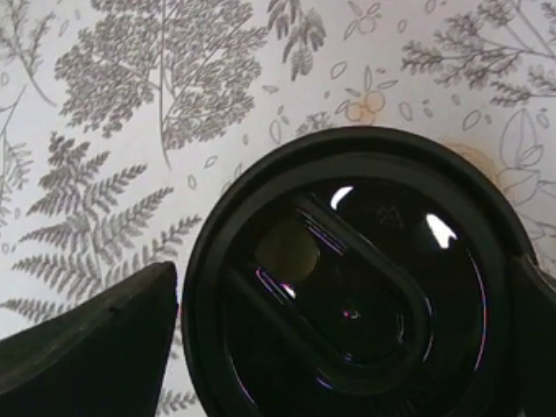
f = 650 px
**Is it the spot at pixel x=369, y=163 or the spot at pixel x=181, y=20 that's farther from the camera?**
spot at pixel x=181, y=20

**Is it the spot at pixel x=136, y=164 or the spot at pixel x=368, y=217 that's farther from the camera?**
spot at pixel x=136, y=164

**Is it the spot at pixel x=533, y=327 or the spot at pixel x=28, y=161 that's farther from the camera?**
spot at pixel x=28, y=161

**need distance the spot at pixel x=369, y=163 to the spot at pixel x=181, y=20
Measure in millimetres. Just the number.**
190

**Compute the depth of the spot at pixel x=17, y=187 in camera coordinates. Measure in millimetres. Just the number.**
319

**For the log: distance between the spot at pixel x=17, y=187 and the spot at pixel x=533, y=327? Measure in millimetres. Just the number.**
263

